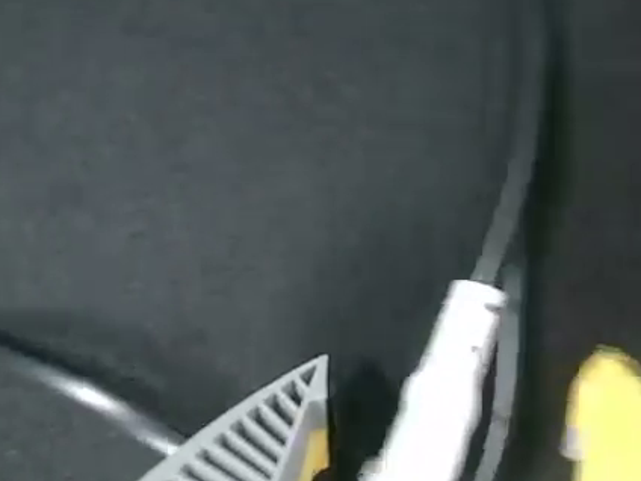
The camera is separated from the point at <446, 268> by 13 cm.
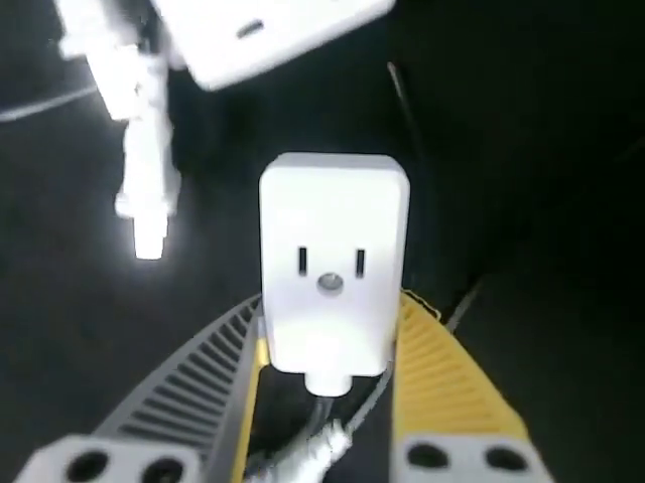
The camera is separated from the slim white plug at <135, 131> by 11 cm.
